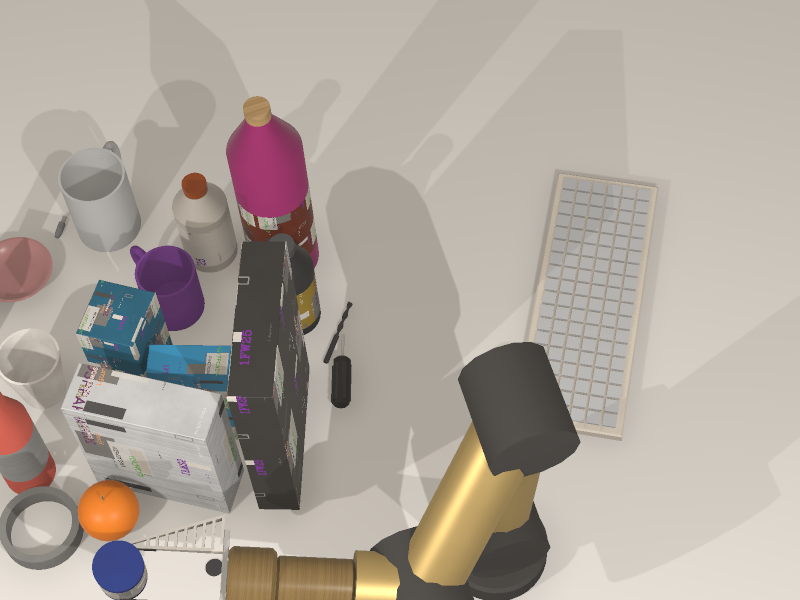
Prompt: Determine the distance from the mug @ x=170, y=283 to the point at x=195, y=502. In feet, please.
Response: 1.0 feet

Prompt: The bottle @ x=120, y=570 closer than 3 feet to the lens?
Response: nope

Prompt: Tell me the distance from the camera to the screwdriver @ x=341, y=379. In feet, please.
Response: 6.3 feet

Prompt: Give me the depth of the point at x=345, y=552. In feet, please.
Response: 6.0 feet

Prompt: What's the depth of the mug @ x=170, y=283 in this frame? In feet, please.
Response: 6.6 feet

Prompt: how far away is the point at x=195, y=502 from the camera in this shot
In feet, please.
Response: 6.1 feet

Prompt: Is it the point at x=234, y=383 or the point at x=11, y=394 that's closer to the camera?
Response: the point at x=234, y=383

